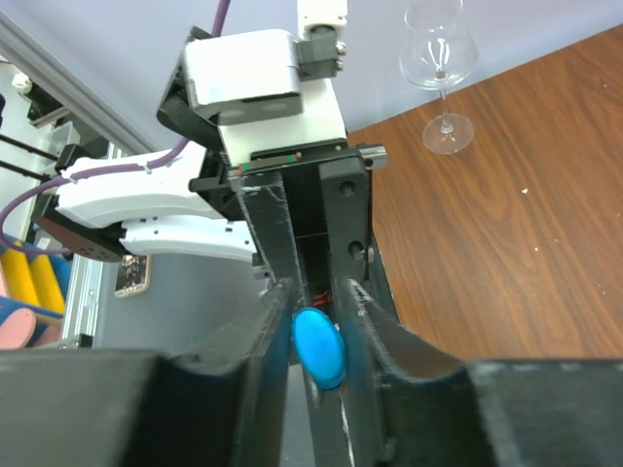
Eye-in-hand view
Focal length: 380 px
I'm wondering how far pixel (434, 258) is from pixel (6, 269). In centimetres, please. Roughly is fine. Reply in plain English.
Looks like 200 centimeters.

Estimate the camera's range to pixel (249, 132). In centimetres, please. Roughly is fine. Reply in plain English.
Approximately 19 centimeters.

Which of pixel (6, 269) and pixel (86, 336) is at the greater distance from the camera? Reply in plain English.
Farther: pixel (6, 269)

Depth reading at pixel (434, 258)? In centimetres, please. Roughly is fine. Reply in plain English.
The depth is 53 centimeters.

